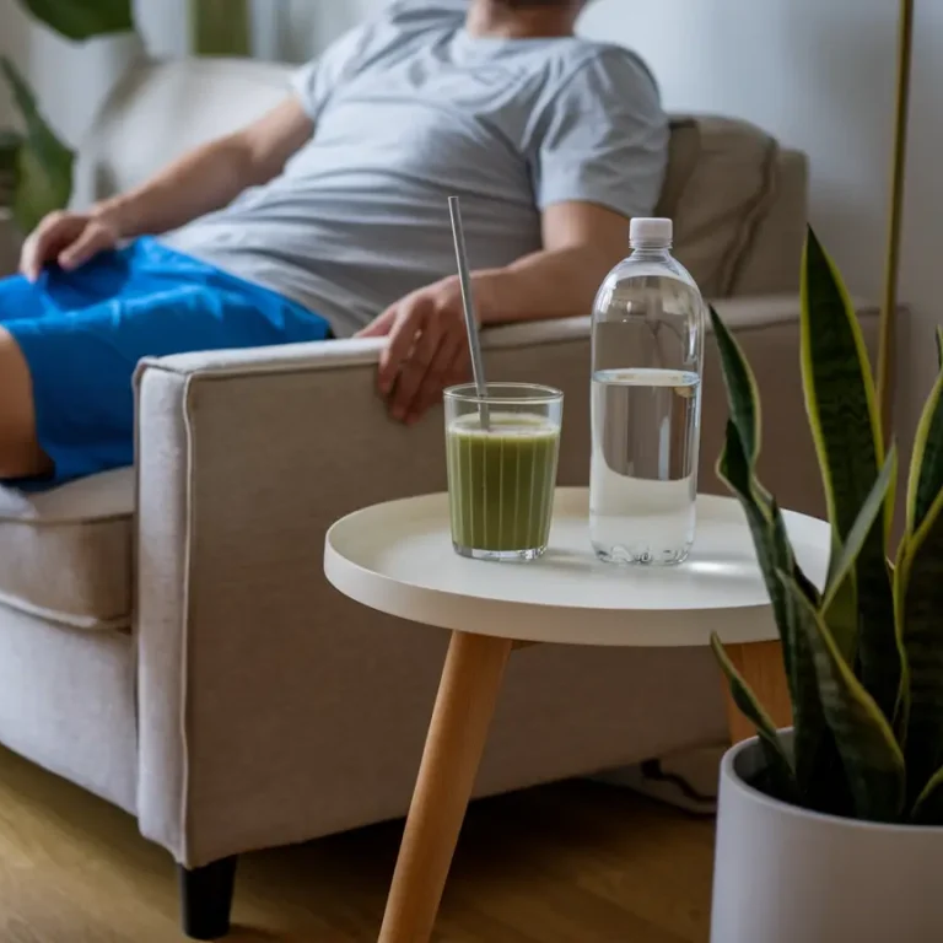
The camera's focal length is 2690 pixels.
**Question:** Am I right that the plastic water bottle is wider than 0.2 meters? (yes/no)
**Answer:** no

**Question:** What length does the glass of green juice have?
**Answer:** roughly 0.14 meters

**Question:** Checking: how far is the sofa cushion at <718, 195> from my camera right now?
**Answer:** roughly 2.76 meters

